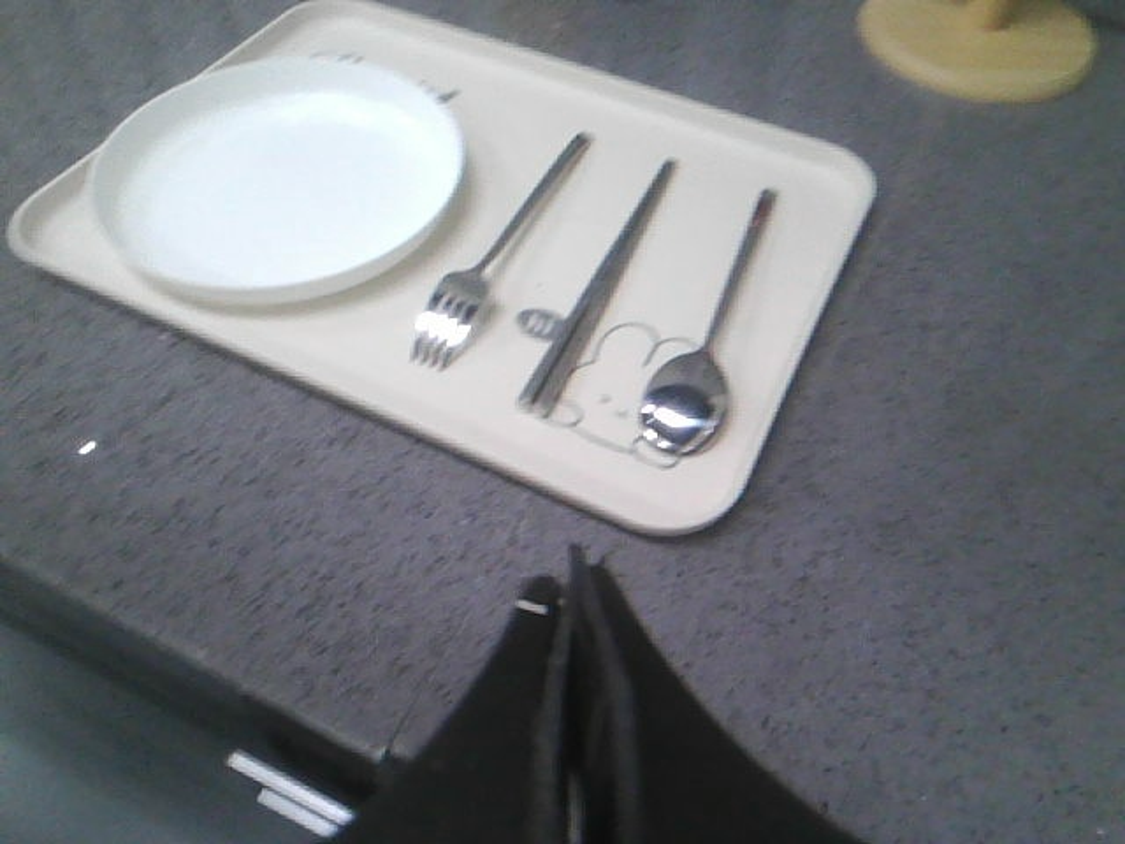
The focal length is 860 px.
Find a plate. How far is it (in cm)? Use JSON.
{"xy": [275, 180], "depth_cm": 45.9}
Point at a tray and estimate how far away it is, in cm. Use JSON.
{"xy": [517, 101], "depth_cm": 51.7}
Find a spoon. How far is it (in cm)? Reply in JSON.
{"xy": [686, 400], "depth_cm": 37.4}
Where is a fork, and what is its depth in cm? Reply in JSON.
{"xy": [443, 326], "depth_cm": 40.0}
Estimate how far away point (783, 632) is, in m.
0.319
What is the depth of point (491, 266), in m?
0.431
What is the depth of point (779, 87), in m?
0.537
